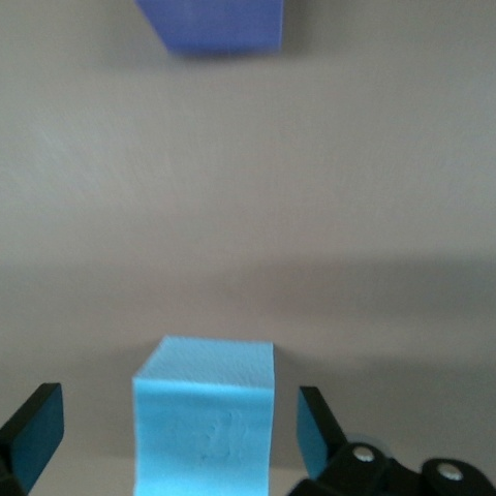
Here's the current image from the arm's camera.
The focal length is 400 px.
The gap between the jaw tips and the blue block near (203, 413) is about 12 mm.
